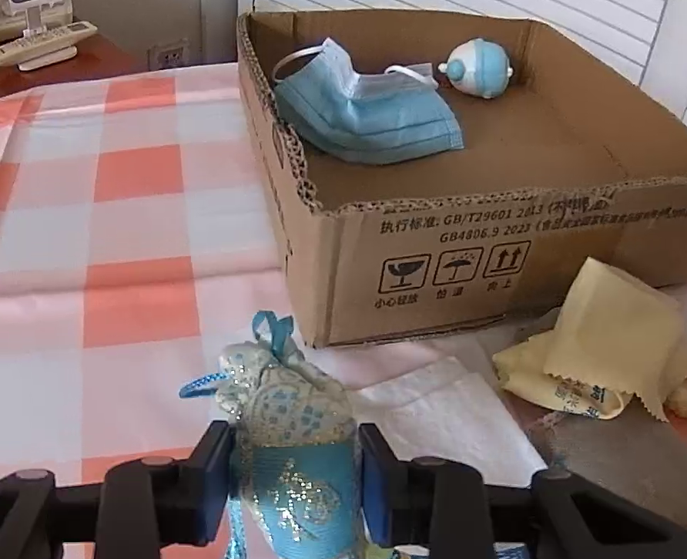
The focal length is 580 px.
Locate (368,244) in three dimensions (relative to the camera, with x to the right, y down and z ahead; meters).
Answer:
(0.009, -0.013, 0.213)

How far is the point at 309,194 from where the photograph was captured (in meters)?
0.21

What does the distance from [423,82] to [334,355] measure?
17.2cm

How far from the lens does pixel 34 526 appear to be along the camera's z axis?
0.07m

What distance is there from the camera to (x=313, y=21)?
0.39 m

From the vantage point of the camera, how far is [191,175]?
343 mm

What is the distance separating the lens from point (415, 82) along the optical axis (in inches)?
12.77

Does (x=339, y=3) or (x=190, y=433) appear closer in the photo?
(x=190, y=433)

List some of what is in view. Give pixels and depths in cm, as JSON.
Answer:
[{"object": "brocade sachet", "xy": [303, 460], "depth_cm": 13.2}]

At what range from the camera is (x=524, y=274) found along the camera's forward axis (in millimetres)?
254

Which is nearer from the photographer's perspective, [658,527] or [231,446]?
[658,527]

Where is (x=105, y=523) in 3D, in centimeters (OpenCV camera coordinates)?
(-3.4, 3.6, 7.4)

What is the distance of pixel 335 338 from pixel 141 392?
0.09 meters

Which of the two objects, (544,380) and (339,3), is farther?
(339,3)

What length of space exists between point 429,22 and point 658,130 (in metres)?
0.19

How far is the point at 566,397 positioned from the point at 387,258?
9.7 cm

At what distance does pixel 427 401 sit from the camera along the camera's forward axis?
235 mm

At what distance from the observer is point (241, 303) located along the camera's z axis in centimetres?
27.1
